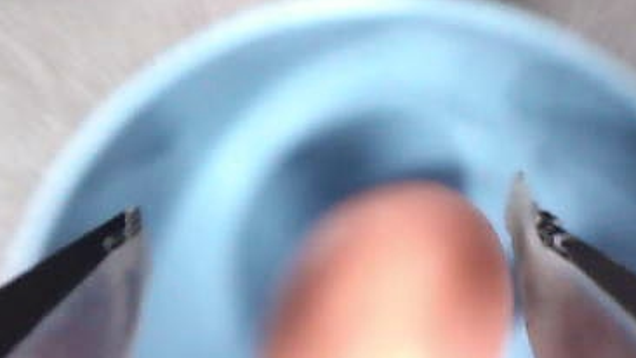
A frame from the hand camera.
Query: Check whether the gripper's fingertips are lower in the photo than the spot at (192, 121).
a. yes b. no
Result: a.
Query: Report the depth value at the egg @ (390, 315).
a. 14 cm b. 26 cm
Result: a.
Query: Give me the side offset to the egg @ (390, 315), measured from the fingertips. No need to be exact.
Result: 1 cm right
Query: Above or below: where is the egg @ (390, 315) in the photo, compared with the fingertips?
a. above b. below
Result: b.
